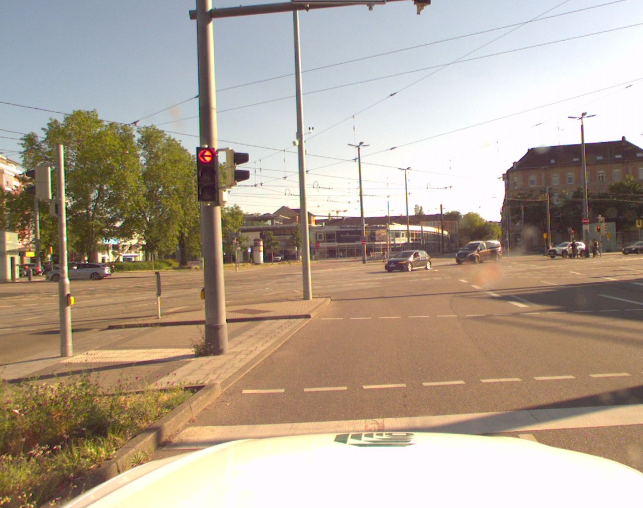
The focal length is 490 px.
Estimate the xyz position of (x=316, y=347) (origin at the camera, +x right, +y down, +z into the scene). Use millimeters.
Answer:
(-29, 1508, 7996)

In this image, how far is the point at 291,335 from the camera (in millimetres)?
9316

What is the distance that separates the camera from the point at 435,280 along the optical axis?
23.5 m

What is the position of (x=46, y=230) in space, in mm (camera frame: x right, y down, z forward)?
(-30460, -2608, 58157)

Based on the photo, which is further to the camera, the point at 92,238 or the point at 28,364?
the point at 92,238

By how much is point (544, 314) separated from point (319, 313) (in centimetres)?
545

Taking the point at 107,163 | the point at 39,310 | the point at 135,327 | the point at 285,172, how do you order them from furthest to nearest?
1. the point at 107,163
2. the point at 285,172
3. the point at 39,310
4. the point at 135,327

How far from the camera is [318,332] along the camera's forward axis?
375 inches

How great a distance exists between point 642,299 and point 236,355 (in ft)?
40.8

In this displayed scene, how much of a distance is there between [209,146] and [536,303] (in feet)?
33.8

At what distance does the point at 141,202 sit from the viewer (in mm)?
64366

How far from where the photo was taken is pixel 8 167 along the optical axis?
3242 inches

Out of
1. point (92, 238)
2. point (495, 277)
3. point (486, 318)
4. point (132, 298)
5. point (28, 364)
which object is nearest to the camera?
point (28, 364)

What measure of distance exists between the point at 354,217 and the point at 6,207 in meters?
38.8

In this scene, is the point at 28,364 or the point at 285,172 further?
the point at 285,172

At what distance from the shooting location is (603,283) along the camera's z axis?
18918mm

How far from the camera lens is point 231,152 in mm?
7719

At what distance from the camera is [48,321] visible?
1382cm

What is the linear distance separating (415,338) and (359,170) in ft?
161

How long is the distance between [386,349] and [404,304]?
6.83m

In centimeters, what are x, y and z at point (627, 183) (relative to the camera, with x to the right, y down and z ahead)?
(4820, -1083, 7169)

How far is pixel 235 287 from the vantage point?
969 inches

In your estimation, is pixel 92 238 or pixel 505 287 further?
pixel 92 238
